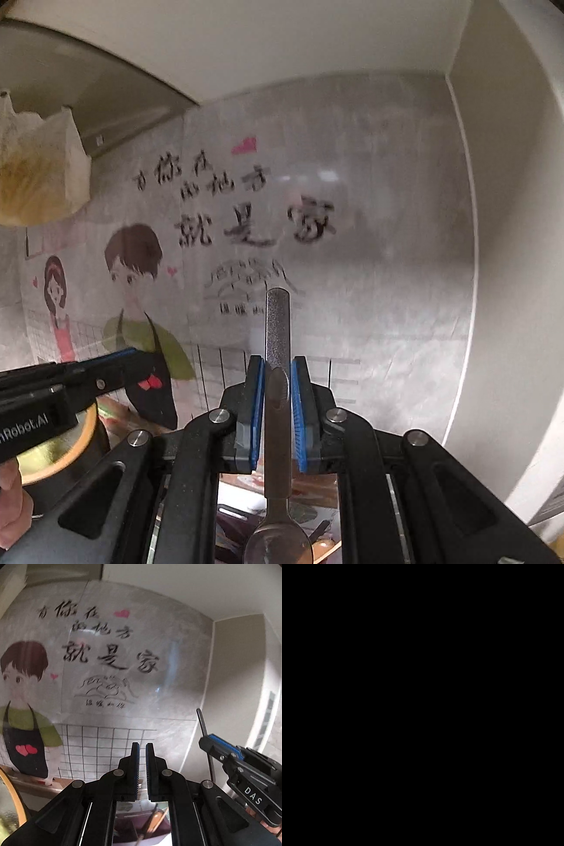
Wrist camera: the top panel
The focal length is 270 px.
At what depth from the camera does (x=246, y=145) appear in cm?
32.7

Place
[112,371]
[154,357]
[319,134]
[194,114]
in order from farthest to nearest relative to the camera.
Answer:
1. [154,357]
2. [194,114]
3. [319,134]
4. [112,371]

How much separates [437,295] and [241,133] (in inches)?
12.95

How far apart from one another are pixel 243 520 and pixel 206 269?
14.33 inches

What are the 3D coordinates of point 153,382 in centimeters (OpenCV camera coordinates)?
(-24.8, 19.2, 44.6)

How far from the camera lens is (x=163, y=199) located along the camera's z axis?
1.248 feet

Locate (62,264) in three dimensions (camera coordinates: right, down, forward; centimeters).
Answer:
(-56.9, -5.3, 52.0)

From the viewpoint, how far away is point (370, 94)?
0.268m

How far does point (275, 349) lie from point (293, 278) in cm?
21.2

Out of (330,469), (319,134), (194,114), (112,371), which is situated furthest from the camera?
(194,114)

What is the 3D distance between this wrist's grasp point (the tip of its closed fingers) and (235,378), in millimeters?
283

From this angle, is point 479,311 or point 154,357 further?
point 154,357

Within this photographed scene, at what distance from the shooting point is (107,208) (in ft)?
1.411

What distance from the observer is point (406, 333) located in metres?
0.296

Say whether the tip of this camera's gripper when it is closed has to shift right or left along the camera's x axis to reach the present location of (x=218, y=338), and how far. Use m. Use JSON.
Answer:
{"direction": "left", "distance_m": 0.093}

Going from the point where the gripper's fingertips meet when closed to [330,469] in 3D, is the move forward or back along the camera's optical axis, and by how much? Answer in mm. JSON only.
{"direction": "back", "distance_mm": 63}

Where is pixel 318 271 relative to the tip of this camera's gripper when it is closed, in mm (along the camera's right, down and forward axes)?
(45, -55, 194)

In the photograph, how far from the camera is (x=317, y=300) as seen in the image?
12.85 inches

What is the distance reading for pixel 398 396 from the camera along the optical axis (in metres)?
0.307

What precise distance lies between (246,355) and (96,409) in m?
0.269

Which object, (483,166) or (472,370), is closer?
(483,166)

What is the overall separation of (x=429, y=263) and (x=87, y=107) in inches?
21.62

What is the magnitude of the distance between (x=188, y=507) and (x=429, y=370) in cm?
33.2

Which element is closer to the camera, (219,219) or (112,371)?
(112,371)

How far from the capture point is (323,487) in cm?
35.1

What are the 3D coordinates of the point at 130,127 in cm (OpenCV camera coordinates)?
(-26.7, -28.0, 36.3)

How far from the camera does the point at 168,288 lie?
398mm
